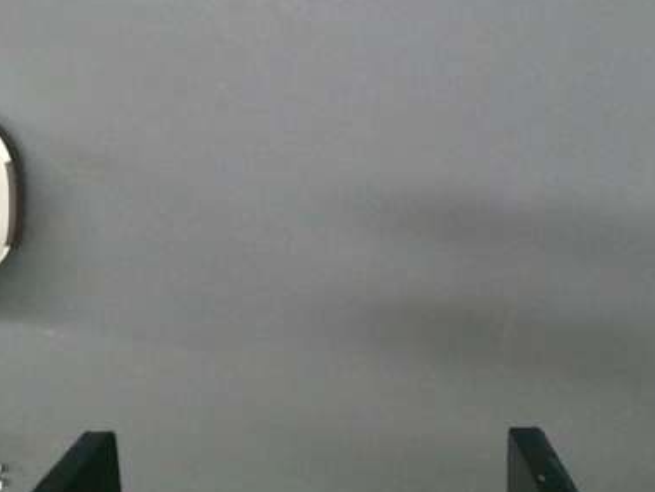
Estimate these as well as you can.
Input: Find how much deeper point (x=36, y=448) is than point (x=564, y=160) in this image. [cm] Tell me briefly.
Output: Point (x=36, y=448) is farther by 13.4 cm.
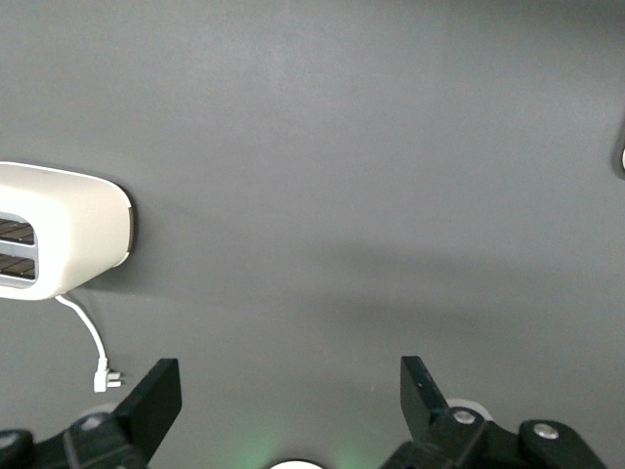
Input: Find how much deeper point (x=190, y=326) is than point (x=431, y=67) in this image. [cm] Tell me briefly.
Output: Point (x=190, y=326) is farther by 11.2 cm.
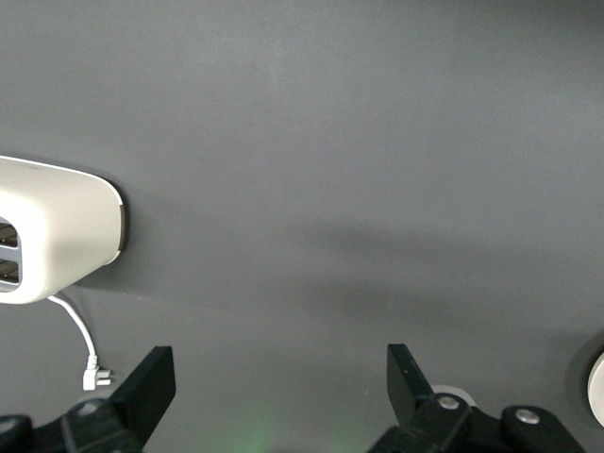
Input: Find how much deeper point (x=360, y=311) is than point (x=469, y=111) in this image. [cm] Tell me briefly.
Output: Point (x=360, y=311) is farther by 8.3 cm.
